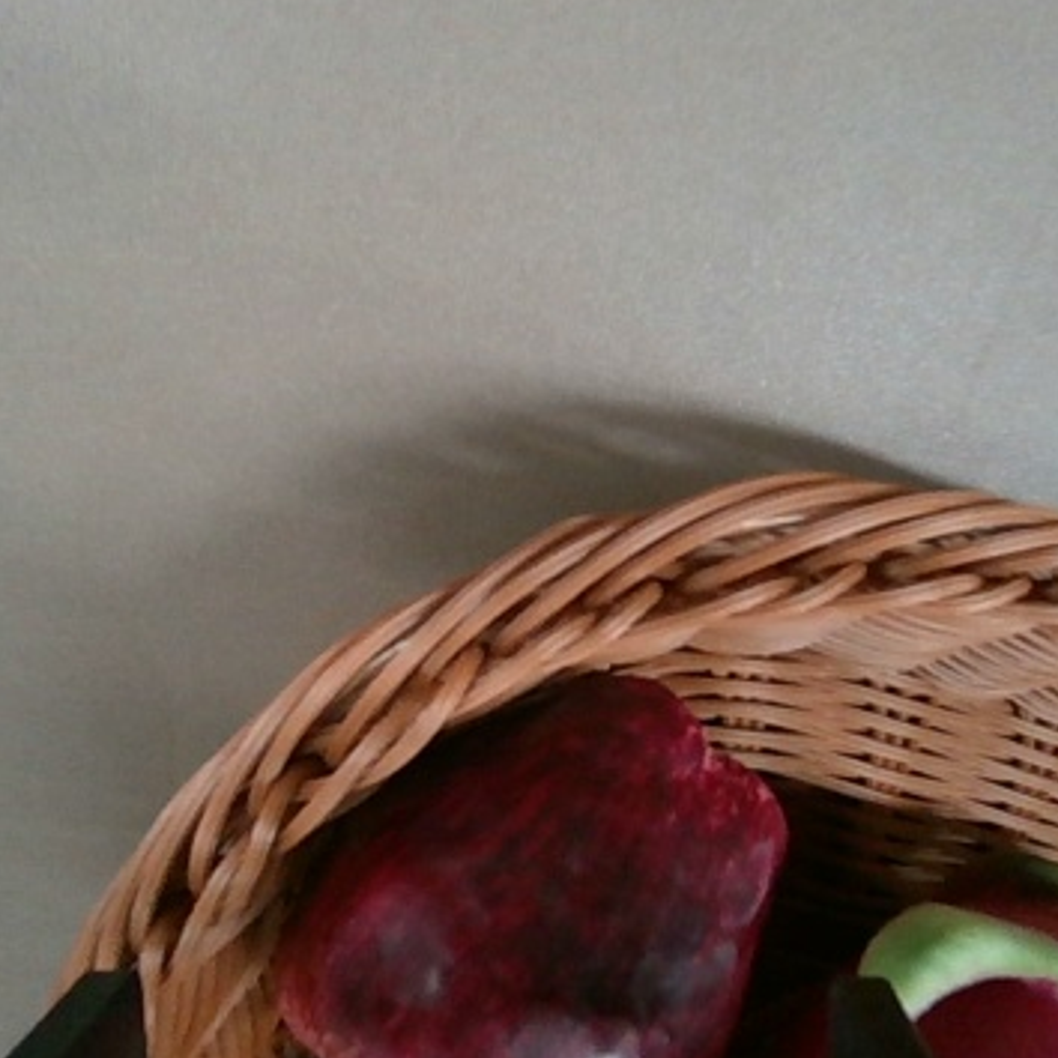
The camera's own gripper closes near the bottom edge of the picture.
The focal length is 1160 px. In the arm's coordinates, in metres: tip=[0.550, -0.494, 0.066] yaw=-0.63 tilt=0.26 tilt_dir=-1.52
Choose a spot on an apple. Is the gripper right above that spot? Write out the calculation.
Apple: pixel (533, 939)
Spot straight below the gripper: (486, 1042)
Error right in the image ≈ 0.007 m
Error up in the image ≈ 0.018 m
Image right, in the arm's axes = (cos(yaw), sin(yaw)) = (cos(-0.63), sin(-0.63)) = (0.808, -0.589)
Image up, in the arm's axes = (-sin(yaw), cos(yaw)) = (0.589, 0.808)
Move = error right × image right + error up × image up = 0.007 × (0.808, -0.589) + 0.018 × (0.589, 0.808) = (0.016, 0.010) m
Target = tip + move = (0.550, -0.494) + (0.016, 0.010) = (0.566, -0.484) m
Length of the move = √(0.016² + 0.010²) = 0.019 m
Lined up (within 0.02 m)? 0.019 < 0.02, so yes
